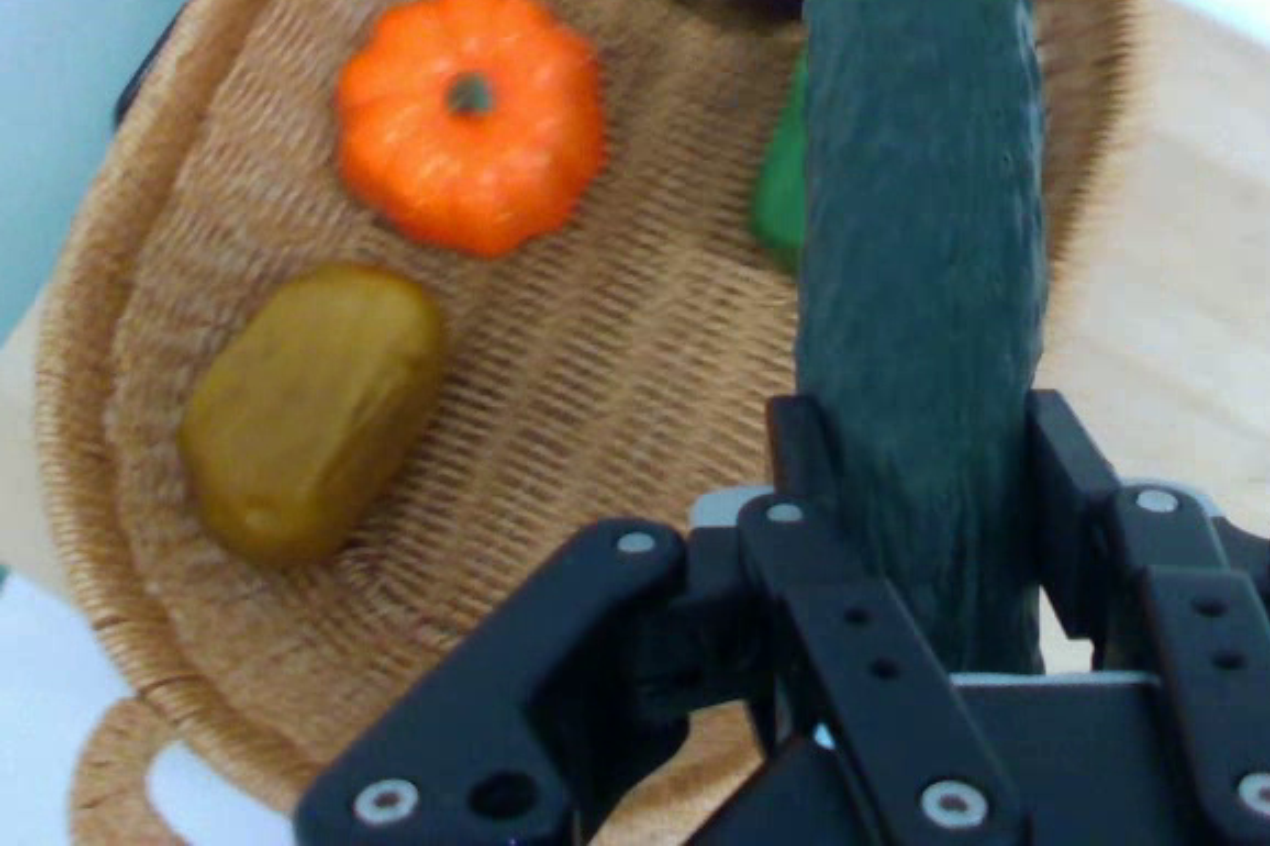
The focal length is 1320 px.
For the pumpkin to get to the basket at x=218, y=143, it must be dragged across the image to the left.
Answer: to be horizontally centred in the photo, the potato moves right.
Carrying the cucumber to the pumpkin means a horizontal move to the left in the frame.
Looking at the image, the potato is positioned relative to the pumpkin in this vertical direction: down.
toward the cucumber, the camera-relative depth direction for the pumpkin: closer
